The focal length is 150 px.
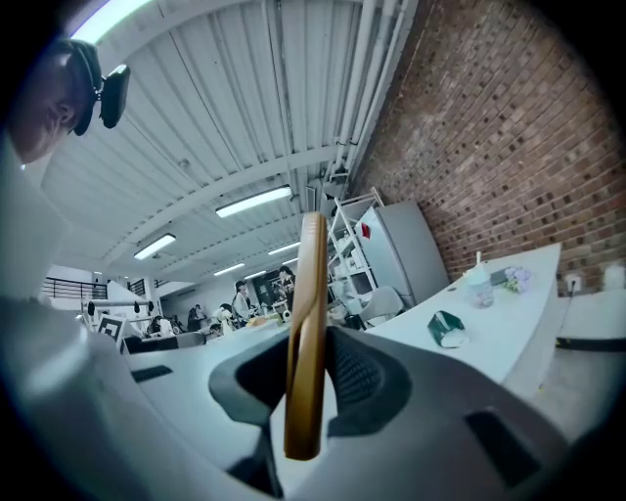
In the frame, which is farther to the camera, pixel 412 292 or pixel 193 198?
pixel 193 198

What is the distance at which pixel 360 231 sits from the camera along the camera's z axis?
1.64 metres

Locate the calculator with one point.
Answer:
(310, 324)

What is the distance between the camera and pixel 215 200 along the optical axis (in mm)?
2270

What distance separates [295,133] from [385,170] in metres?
1.31

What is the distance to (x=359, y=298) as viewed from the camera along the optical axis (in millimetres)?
2341

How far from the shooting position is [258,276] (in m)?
4.76

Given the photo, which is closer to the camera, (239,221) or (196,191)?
(196,191)

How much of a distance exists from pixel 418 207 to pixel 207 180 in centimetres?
280.3

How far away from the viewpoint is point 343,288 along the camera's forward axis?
3.21 meters

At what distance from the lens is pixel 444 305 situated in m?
0.56

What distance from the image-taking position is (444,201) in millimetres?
1054

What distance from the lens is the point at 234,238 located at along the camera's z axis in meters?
3.78

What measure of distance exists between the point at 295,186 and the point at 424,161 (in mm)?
2292

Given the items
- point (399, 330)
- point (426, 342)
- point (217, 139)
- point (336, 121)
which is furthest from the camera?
point (336, 121)

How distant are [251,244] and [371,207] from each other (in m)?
3.82

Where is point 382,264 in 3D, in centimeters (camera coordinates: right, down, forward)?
(69.0, 10.7, 139.6)

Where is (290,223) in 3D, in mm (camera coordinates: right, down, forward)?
(-645, -859, 4102)
